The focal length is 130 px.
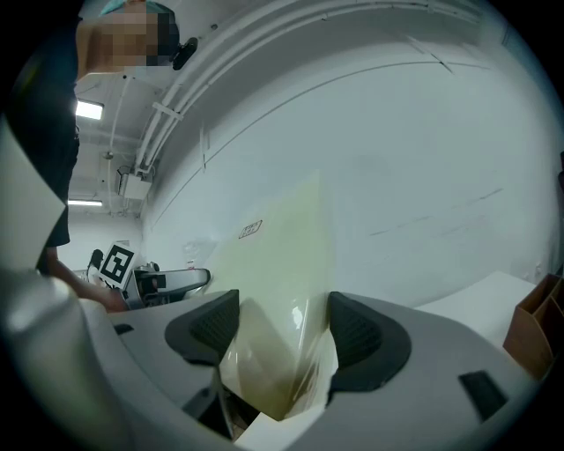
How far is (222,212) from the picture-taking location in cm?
110.5

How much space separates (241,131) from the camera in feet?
3.334

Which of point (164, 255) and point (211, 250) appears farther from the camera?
point (164, 255)

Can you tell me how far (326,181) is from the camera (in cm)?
70.3

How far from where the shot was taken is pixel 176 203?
1614 millimetres

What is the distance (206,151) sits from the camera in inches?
49.61

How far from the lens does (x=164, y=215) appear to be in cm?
190.3

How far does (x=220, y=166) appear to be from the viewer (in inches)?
44.35

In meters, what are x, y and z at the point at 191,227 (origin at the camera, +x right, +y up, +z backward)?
(-1.063, -0.018, -1.379)

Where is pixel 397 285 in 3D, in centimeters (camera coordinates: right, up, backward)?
(59.2, -30.8, -52.4)

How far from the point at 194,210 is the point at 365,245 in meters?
1.627

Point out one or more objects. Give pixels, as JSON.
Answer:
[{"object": "folder", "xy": [277, 290]}]

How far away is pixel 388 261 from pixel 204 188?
1.627m

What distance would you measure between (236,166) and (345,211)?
909mm

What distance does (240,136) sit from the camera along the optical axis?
101.6 cm

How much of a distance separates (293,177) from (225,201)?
0.644 meters

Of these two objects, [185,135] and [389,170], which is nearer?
[389,170]

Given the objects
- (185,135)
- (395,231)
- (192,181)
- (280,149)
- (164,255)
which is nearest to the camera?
(395,231)
